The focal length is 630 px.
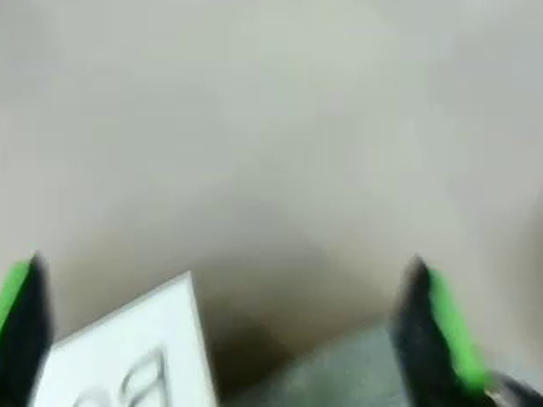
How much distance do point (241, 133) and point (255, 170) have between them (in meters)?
0.01

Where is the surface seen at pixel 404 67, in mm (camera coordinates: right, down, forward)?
(54, -54, 245)

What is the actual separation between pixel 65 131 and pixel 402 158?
0.14 m

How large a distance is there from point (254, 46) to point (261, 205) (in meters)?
0.06

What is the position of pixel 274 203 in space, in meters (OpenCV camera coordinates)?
(0.002, 0.000, 0.247)

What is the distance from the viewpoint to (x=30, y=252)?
0.802 ft

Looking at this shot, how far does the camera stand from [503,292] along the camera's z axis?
0.831ft

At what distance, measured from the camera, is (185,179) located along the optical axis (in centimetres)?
24.5

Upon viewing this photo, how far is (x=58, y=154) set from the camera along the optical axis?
0.24m

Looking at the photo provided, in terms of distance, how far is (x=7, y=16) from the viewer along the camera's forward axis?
9.34 inches

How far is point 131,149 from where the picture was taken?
0.24m

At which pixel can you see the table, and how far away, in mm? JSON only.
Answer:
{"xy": [144, 100], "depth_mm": 242}

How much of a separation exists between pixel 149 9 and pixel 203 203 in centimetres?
8.1

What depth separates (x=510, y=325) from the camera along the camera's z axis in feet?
0.83

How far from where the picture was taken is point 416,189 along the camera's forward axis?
0.816 feet
